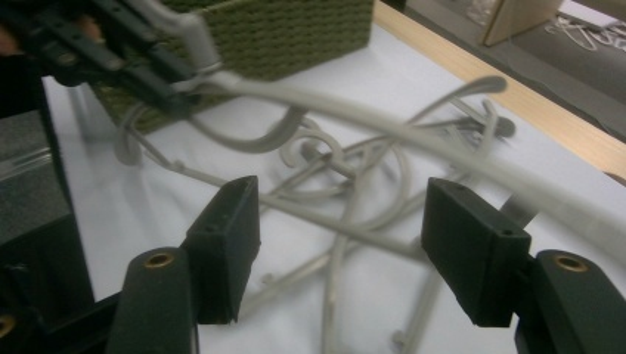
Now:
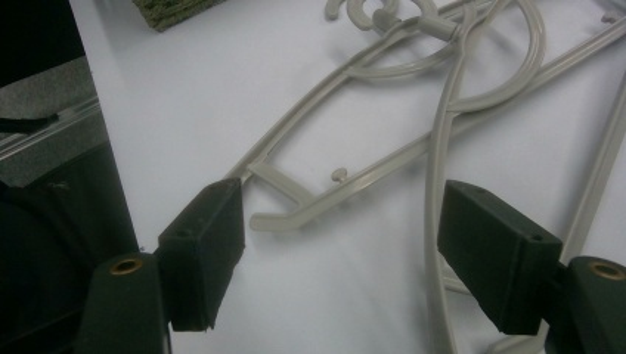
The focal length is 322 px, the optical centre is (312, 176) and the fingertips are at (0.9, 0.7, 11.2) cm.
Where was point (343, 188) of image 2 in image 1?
[273, 286]
